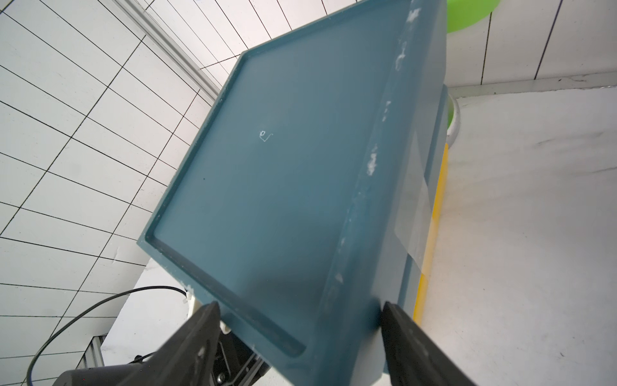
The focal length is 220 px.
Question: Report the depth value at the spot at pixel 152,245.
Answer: 6.3 in, roughly.

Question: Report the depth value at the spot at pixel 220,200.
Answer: 5.9 in, roughly.

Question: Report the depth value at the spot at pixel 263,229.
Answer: 4.7 in, roughly.

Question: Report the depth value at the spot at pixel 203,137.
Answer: 7.7 in, roughly.

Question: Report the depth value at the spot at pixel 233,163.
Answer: 6.2 in, roughly.

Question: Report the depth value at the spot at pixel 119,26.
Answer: 19.5 in, roughly.

